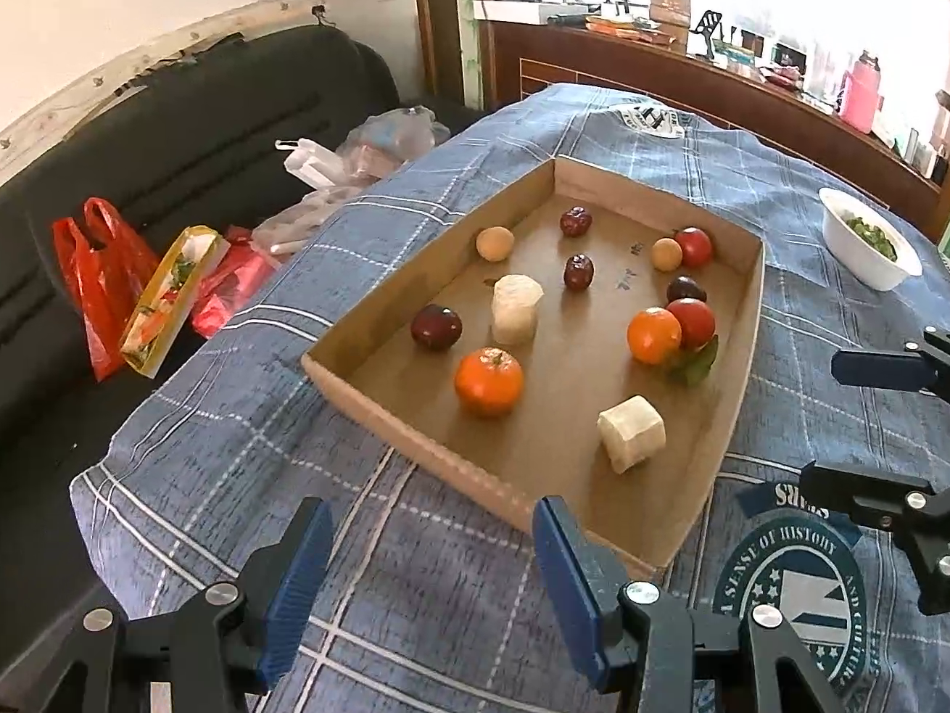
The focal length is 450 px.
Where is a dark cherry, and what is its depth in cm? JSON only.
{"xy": [435, 329], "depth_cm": 26.0}
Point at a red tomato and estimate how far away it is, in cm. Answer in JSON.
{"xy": [697, 319], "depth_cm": 23.8}
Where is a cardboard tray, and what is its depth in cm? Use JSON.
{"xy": [580, 368], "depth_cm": 25.4}
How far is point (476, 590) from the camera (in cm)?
18.6
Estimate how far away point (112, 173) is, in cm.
72.1
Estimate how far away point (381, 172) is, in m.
0.849
